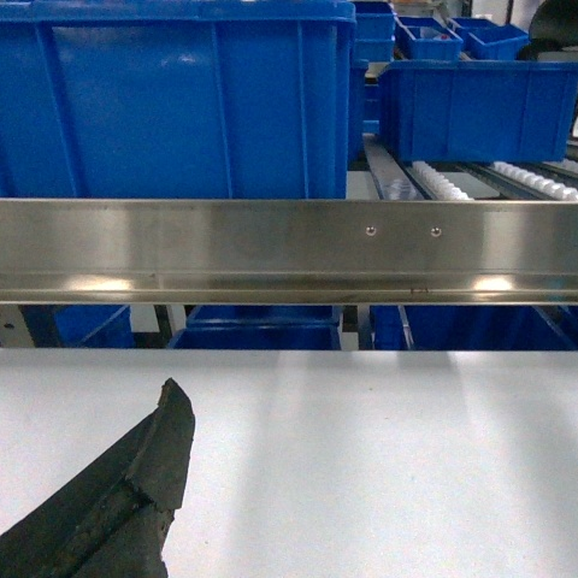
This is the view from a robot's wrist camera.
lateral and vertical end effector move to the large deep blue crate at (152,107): Left: 17.3 cm, up: 0.4 cm.
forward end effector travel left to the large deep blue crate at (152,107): 34.8 cm.
